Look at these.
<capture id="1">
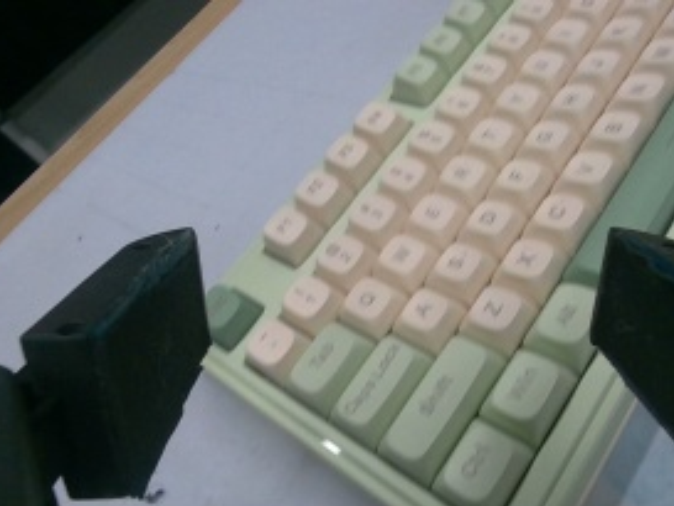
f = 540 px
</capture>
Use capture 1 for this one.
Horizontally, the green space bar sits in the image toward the right.
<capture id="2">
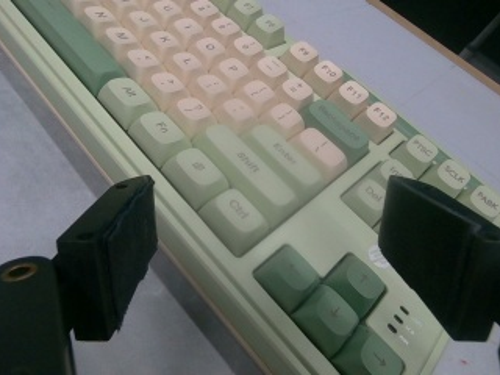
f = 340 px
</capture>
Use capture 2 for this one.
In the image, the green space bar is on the left.
